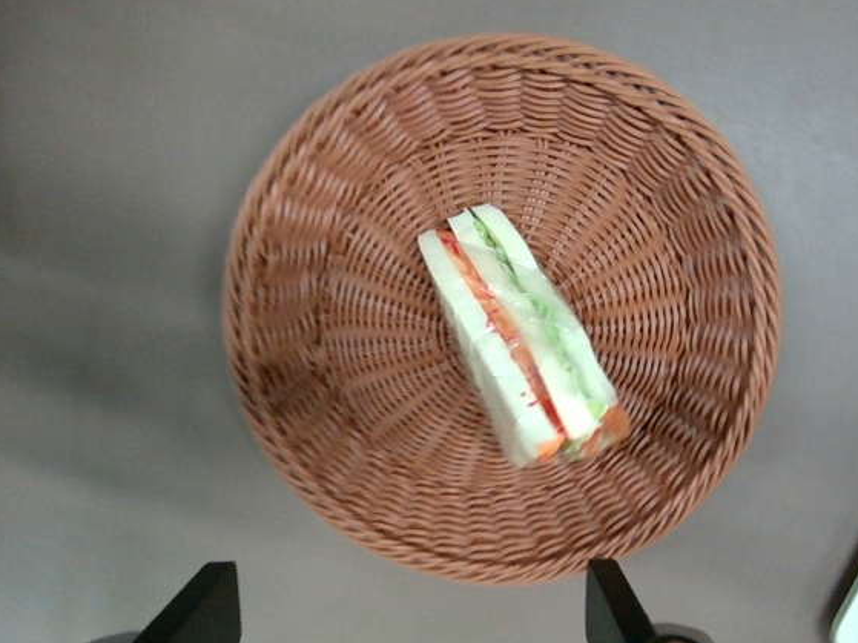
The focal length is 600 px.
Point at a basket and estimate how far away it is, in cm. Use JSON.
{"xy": [628, 195], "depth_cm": 33.2}
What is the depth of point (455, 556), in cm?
35.3
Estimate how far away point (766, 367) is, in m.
0.313
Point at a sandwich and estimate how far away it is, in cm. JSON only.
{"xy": [547, 390], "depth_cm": 25.9}
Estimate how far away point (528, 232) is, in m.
0.337
